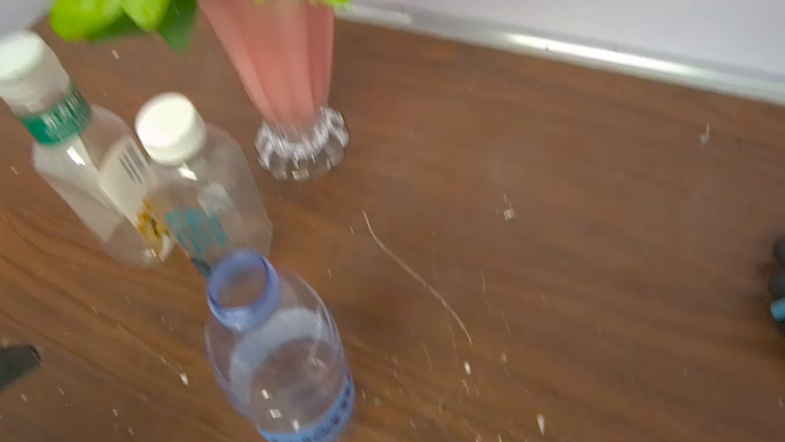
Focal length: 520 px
> Turning the image 90 degrees counterclockwise, in which half would the blue cap at 244,317 land, top or bottom?
Bottom
> Gust hitting the blue cap at 244,317 on its centre-facing side: would it move left or right in the photo?
Left
